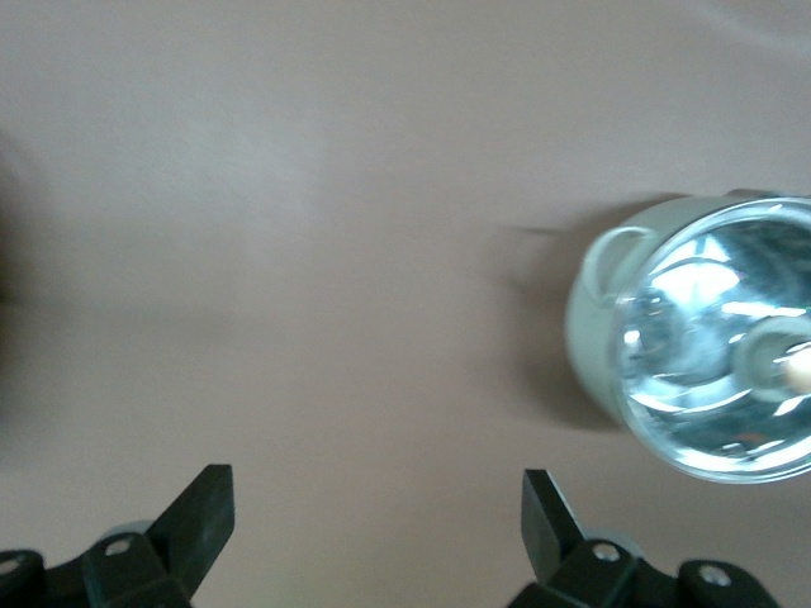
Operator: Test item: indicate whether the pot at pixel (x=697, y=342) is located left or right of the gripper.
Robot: right
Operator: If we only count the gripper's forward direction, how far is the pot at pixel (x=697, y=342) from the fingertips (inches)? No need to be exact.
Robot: 13
